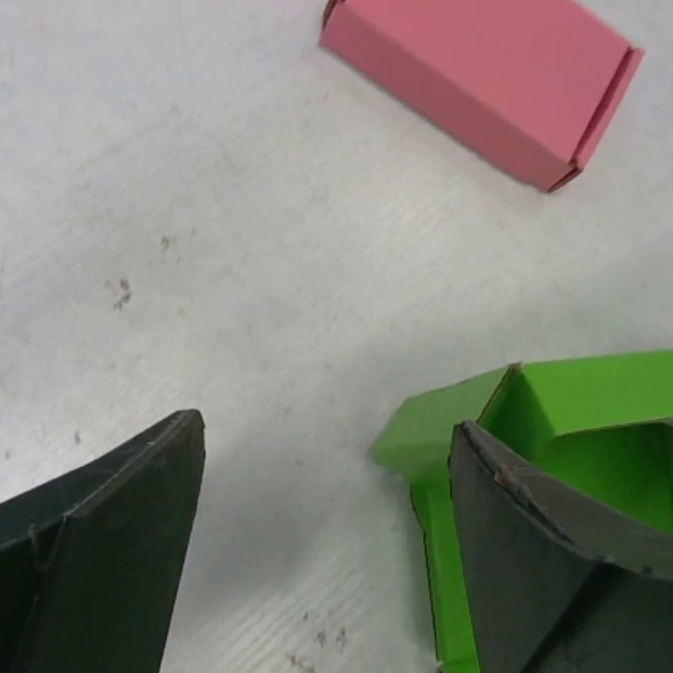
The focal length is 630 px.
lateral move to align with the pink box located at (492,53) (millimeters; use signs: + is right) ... 66
